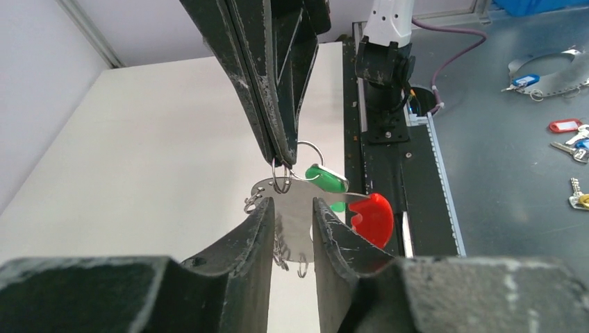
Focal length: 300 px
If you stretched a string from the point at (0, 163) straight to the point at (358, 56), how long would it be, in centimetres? Roughly 75.5 cm in a straight line.
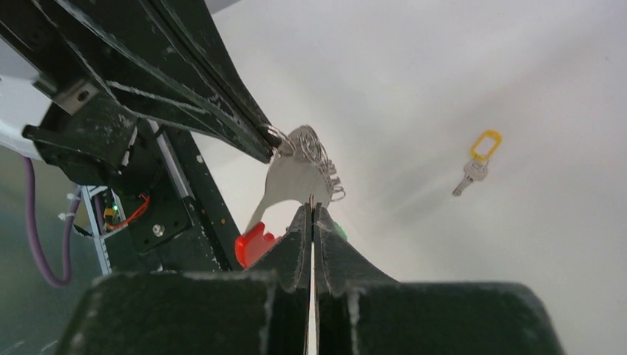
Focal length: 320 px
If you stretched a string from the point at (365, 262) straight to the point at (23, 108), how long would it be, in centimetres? Roughly 34.8 cm in a straight line.
